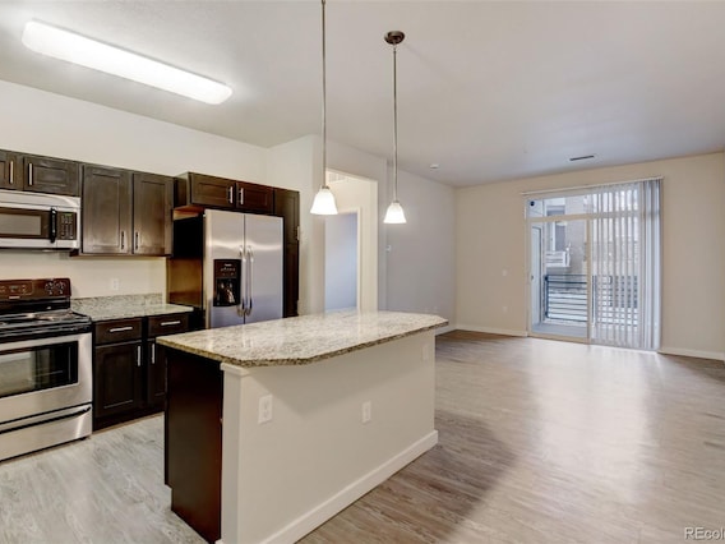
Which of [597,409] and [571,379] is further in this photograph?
[571,379]

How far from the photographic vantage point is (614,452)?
9.41 feet

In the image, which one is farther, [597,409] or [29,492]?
[597,409]

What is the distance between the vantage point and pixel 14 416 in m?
2.74

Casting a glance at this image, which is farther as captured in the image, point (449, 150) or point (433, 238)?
point (433, 238)

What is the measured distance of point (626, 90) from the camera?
139 inches

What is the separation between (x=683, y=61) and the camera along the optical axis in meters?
3.05

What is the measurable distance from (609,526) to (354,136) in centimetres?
412

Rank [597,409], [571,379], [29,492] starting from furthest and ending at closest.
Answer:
[571,379]
[597,409]
[29,492]

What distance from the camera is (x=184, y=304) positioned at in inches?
153

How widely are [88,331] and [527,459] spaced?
3.33 m

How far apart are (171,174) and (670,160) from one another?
21.8ft

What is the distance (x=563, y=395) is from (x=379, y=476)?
2497mm

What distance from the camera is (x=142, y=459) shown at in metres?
2.77

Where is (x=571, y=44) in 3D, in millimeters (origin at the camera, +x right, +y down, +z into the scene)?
(1430, -1562, 2791)

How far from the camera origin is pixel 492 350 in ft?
20.0

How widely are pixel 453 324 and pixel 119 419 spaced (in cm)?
592

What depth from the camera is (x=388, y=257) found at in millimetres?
6137

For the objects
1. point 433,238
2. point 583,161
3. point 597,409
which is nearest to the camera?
point 597,409

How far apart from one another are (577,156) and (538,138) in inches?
47.8

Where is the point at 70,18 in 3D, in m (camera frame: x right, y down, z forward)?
(-1.77, -1.53, 2.44)

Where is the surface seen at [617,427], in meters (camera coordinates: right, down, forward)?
(2.06, 1.26, 3.30)

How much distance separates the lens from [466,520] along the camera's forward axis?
2.12m
